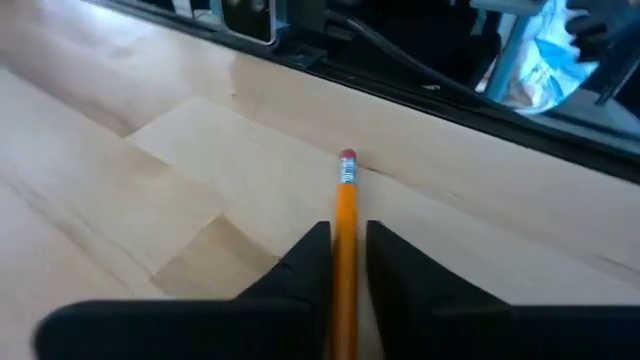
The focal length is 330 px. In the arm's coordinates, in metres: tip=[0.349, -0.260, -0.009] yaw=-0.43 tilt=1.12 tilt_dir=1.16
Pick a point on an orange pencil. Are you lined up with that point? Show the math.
Orange pencil: at (346, 190)
Where the gripper would land if lowered vertically: (352, 239)
Error right in the picture ≈ -0.002 m
Error up in the picture ≈ 0.007 m
Picture right, in the arm's axes = (cos(yaw), sin(yaw)) = (cos(-0.43), sin(-0.43)) = (0.909, -0.417)
Picture up, in the arm's axes = (-sin(yaw), cos(yaw)) = (0.417, 0.909)
Move = error right × picture right + error up × picture up = -0.002 × (0.909, -0.417) + 0.007 × (0.417, 0.909) = (0.001, 0.007) m
Goal = tip + move = (0.349, -0.260) + (0.001, 0.007) = (0.350, -0.253) m
Length of the move = √(0.001² + 0.007²) = 0.007 m
Lined up (within 0.02 m)? 0.007 < 0.02, so yes
